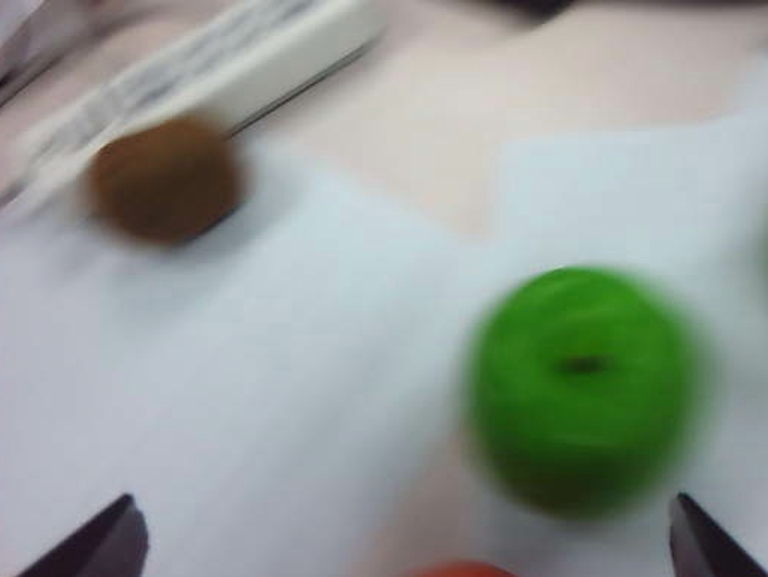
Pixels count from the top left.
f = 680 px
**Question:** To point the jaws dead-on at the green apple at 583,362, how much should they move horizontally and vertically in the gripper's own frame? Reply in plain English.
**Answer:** The sideways and vertical offset from the gripper's axis to the green apple at 583,362 is 41 millimeters right and 55 millimeters down.

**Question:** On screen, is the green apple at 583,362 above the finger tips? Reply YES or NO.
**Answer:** YES.

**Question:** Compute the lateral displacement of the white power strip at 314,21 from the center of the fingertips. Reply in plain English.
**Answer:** The lateral offset of the white power strip at 314,21 from the gripper fingertips is 81 millimeters left.

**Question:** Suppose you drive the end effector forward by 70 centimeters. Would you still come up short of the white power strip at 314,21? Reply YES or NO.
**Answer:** NO

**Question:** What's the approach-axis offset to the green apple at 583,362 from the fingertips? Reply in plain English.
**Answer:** The approach-axis offset between the TCP and the green apple at 583,362 is 90 millimeters.

